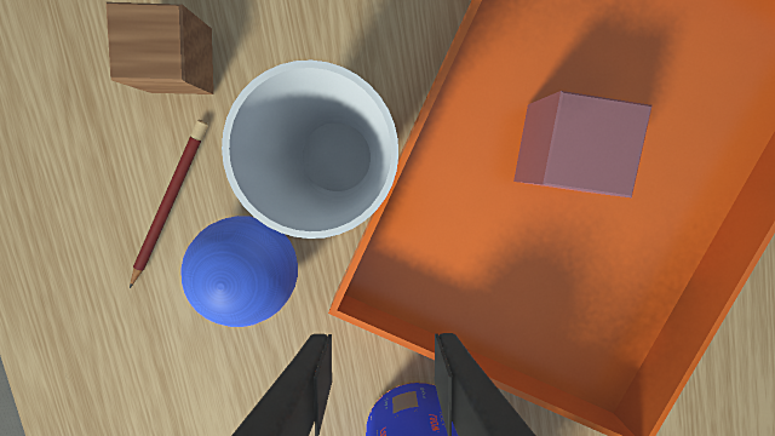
From this vantage point, how far off is the ball? A rough figure will do. Answer in a sentence. -> The estimated depth of the ball from the camera is 8 inches.
I need to know whether the cube at (159, 49) is less than 20 inches from the hand's fingertips. -> yes
In this wrist-cam shot, is the cup on the left or the right side of the fingers? Answer in a sentence. -> Compared with the jaws, the cup is off to the left.
